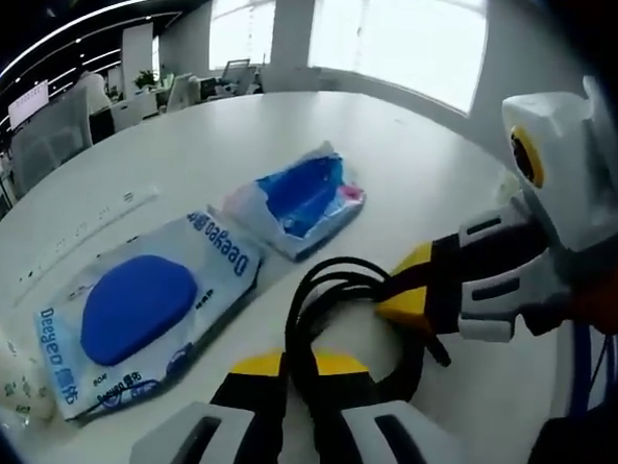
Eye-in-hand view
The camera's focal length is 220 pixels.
What distance is pixel (219, 307) from the camera at? Tell me briefly.
Roughly 5.2 inches.
please estimate depth for pixel (352, 148)
Answer in a sentence.
It's 13.6 inches away.
Calculate the distance from pixel (161, 401) to pixel (247, 81). Tell me briefly.
Roughly 98.5 inches in a straight line.
What depth does the camera see pixel (462, 341) at? Answer in a sentence.
That's 5.1 inches.
